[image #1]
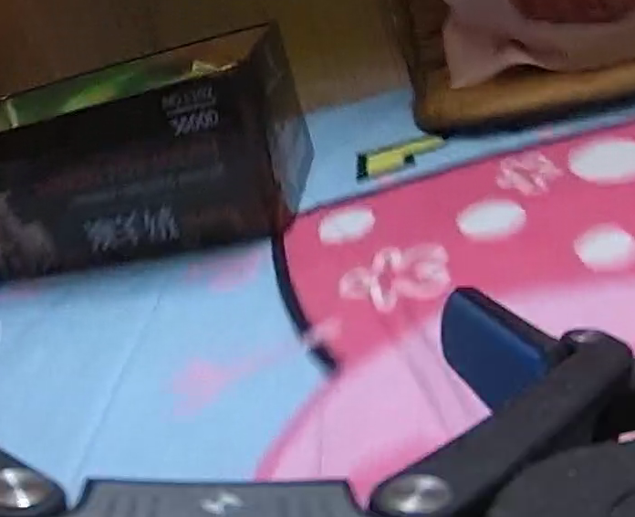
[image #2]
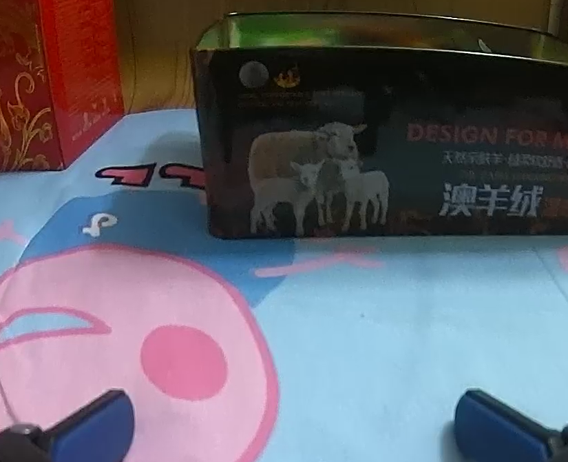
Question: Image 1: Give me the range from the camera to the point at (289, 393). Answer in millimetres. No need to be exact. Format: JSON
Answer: {"answer_mm": 216}

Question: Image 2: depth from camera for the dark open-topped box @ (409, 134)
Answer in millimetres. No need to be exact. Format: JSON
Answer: {"answer_mm": 196}

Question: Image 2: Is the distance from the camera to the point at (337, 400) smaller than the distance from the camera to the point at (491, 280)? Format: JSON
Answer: {"answer": true}

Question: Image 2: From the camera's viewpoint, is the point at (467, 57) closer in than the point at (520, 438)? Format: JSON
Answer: {"answer": false}

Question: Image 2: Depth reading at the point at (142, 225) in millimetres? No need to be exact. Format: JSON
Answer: {"answer_mm": 231}

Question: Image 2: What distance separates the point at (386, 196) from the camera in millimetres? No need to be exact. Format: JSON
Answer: {"answer_mm": 210}

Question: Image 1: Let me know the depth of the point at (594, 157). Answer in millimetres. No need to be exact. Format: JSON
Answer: {"answer_mm": 284}

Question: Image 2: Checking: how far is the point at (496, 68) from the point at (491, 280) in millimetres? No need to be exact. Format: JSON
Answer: {"answer_mm": 85}

